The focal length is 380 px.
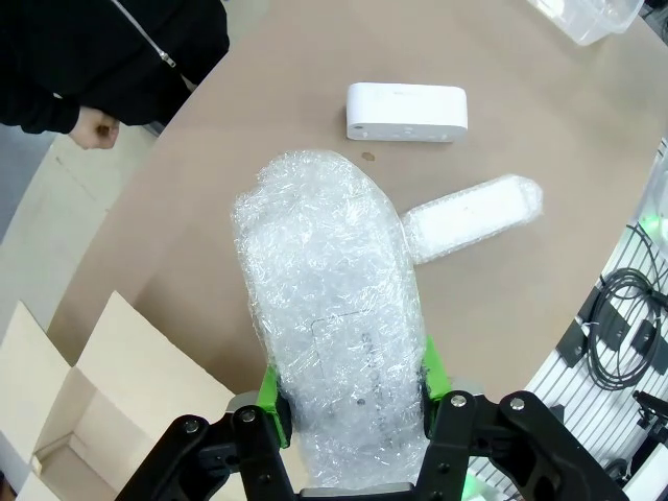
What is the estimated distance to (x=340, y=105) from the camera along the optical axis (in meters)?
0.448

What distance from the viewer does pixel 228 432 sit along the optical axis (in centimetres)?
9.9

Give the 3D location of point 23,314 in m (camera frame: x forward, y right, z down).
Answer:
(0.360, -0.391, 0.078)

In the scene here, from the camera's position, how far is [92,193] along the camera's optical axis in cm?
134.5

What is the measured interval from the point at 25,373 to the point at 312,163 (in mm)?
497

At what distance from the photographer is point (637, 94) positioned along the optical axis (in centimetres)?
43.3

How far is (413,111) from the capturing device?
37.6cm

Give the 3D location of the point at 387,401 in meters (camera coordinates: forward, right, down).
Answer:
(0.120, 0.019, 0.050)

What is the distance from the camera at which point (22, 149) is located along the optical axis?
1.360 metres

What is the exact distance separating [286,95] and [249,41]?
10.3 cm

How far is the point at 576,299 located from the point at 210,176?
1.698ft

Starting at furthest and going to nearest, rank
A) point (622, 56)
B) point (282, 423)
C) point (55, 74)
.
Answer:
1. point (622, 56)
2. point (55, 74)
3. point (282, 423)

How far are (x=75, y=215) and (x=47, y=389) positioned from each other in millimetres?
1278

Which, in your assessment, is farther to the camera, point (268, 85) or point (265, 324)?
point (268, 85)

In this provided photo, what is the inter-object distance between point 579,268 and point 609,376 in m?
0.309

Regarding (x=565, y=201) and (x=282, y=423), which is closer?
(x=282, y=423)

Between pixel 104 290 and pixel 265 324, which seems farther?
pixel 104 290

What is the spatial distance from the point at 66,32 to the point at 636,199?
0.822 m

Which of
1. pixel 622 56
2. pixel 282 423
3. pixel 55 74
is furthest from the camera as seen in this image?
pixel 622 56

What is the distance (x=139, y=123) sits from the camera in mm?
646

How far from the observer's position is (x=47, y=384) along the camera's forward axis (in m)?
0.357

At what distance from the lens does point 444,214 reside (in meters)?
0.371

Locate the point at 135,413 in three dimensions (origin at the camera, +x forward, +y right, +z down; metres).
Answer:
(0.353, -0.218, 0.178)
